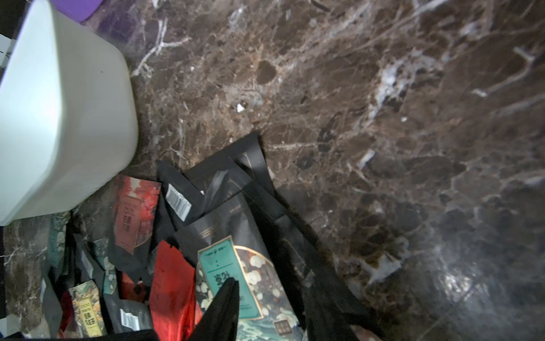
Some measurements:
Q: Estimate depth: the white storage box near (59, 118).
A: 14.4 centimetres
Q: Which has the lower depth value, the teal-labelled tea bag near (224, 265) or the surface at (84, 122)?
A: The teal-labelled tea bag near (224, 265)
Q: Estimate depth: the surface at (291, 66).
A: 12.8 centimetres
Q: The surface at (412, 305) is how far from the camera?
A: 9.5 centimetres
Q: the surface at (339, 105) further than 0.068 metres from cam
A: Yes
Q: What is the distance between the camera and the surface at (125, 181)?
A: 20.5 centimetres
